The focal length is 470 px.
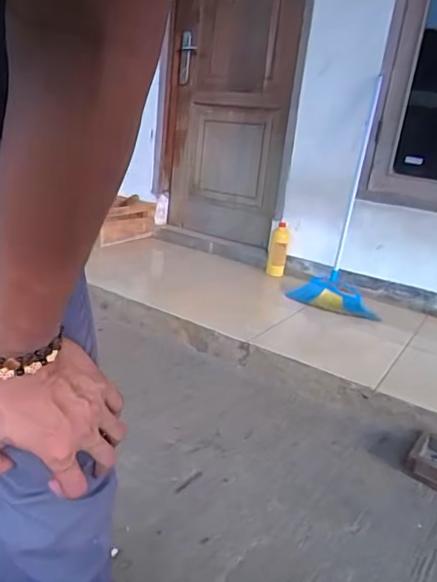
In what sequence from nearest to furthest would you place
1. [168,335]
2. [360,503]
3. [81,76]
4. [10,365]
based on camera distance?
[81,76], [10,365], [360,503], [168,335]

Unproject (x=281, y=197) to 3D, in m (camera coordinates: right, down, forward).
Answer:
(0.295, -0.438, 2.195)

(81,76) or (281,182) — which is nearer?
(81,76)

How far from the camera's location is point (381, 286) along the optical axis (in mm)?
1936

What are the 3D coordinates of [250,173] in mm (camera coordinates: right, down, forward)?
(164, -596, 2365)

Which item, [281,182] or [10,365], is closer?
[10,365]

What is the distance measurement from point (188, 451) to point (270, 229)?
136.6cm

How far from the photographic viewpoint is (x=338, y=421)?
1263 mm

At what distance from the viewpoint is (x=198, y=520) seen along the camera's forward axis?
0.92m

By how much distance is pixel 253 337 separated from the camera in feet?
7.07

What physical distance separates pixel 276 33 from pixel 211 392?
1636 mm

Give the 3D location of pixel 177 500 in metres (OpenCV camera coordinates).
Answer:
(-0.085, 0.434, 0.967)

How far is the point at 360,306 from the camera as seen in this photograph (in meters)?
1.84

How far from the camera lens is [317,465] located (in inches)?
43.61

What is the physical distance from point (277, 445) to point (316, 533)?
0.28 metres

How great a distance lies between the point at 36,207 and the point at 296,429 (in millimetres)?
1133

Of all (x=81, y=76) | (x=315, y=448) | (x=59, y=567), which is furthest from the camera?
(x=315, y=448)

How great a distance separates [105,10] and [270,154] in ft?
7.04

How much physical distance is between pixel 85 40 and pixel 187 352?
4.587 feet

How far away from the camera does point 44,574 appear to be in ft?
1.42

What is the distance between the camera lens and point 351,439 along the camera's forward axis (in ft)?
4.10

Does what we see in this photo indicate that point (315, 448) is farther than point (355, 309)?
No

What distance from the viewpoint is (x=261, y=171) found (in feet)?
7.56
